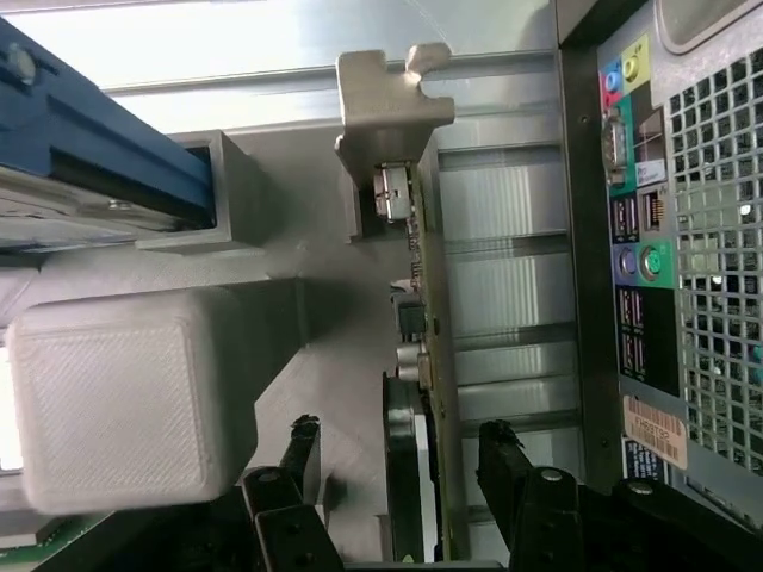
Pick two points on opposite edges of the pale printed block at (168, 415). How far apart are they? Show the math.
Actual span ≈ 2.8 cm
Edges: (155, 291), (178, 504)
Apparent span = √((178 - 155)² + (504 - 291)²) = 214 px
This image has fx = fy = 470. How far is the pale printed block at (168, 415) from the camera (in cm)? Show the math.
Distance = focal length · actual span / apparent span = 470 · 2.8 / 214 = 6.1 cm
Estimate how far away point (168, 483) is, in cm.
6.0
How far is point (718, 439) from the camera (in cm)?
14.0
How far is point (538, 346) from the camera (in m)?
0.209
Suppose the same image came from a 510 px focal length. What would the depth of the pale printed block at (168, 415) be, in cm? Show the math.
Distance = focal length · actual span / apparent span = 510 · 2.8 / 214 = 6.7 cm
